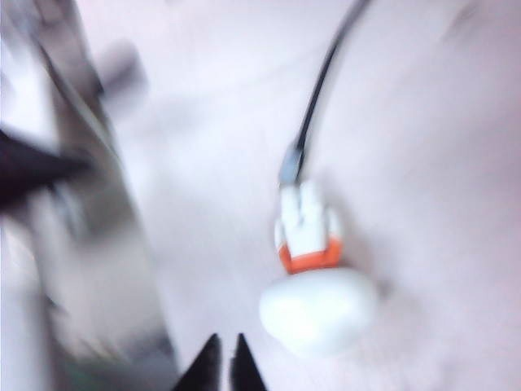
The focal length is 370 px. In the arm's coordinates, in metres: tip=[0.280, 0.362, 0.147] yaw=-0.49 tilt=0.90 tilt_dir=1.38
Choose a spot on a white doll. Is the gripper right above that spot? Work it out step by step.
White doll: at (318, 309)
Spot straight below the gripper: (310, 326)
Error right in the picture ≈ 0.004 m
Error up in the picture ≈ 0.008 m
Picture right, in the arm's axes = (cos(yaw), sin(yaw)) = (cos(-0.49), sin(-0.49)) = (0.882, -0.471)
Picture up, in the arm's axes = (-sin(yaw), cos(yaw)) = (0.471, 0.882)
Move = error right · picture right + error up · picture up = 0.004 · (0.882, -0.471) + 0.008 · (0.471, 0.882) = (0.007, 0.005) m
Goal = tip + move = (0.280, 0.362) + (0.007, 0.005) = (0.287, 0.367) m
Distance to move = √(0.007² + 0.005²) = 0.009 m
Lined up (within 0.02 m)? 0.009 < 0.02, so yes
